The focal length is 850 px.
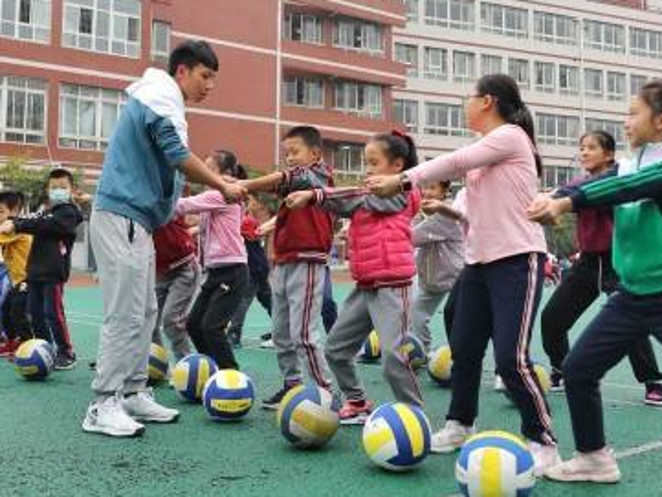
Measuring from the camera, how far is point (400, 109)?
5260 cm

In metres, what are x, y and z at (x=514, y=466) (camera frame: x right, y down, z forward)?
(0.77, 0.91, 3.65)

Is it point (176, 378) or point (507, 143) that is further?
point (176, 378)

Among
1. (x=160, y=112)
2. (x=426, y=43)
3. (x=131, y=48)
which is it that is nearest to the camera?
(x=160, y=112)

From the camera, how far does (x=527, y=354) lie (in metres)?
4.47

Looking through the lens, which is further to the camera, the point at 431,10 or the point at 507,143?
the point at 431,10

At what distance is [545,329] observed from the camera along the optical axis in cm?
643

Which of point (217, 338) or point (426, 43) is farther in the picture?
point (426, 43)

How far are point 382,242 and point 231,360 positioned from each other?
2.02m

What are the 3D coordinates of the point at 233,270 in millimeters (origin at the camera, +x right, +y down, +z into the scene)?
(-780, 174, 6832)

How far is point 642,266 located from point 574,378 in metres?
0.62

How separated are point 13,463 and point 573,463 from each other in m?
2.83

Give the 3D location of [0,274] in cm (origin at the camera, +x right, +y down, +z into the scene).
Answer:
(-350, 27, 898)

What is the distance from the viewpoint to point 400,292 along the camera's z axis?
525 cm

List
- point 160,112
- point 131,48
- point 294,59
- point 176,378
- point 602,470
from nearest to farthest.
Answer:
point 602,470 < point 160,112 < point 176,378 < point 131,48 < point 294,59

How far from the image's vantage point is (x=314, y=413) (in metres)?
4.75

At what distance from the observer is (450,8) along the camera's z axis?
55023mm

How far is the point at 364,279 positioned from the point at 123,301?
1.47 m

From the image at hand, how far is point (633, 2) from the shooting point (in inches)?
2552

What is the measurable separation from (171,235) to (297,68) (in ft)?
123

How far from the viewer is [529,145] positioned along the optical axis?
453cm

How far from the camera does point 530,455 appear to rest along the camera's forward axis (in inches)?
150

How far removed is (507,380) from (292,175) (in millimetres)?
1904
